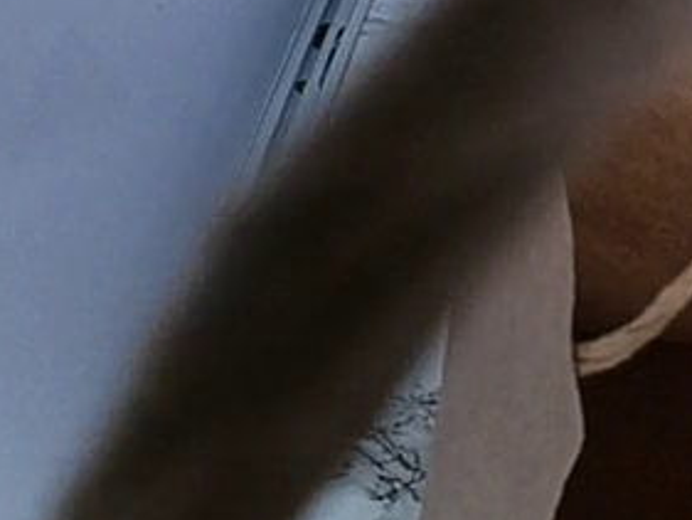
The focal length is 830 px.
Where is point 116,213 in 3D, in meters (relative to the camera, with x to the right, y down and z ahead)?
(-0.109, -0.022, 0.387)

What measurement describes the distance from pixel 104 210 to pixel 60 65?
8.1 centimetres

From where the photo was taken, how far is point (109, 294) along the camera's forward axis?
15.59 inches

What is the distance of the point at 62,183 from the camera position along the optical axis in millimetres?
335

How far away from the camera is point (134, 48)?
360 mm

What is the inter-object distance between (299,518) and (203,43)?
24.4cm

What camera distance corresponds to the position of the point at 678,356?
367 mm

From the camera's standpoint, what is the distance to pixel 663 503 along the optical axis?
0.35 metres

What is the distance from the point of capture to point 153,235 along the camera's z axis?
42.7 cm

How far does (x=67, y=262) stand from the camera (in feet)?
1.17

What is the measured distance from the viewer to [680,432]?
35.5cm

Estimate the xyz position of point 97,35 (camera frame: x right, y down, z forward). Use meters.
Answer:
(-0.105, -0.093, 0.331)

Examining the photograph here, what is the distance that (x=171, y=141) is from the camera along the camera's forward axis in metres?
0.42

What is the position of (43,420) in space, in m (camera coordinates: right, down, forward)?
(-0.140, 0.072, 0.361)
